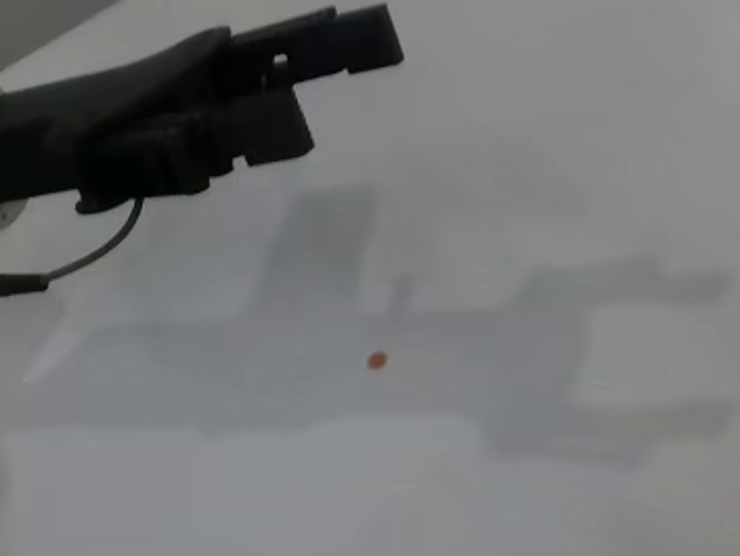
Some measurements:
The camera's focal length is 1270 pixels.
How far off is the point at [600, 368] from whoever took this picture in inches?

18.4 inches

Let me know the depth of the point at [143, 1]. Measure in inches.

31.9 inches

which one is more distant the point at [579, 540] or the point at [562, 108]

the point at [562, 108]

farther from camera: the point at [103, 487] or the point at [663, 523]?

the point at [103, 487]

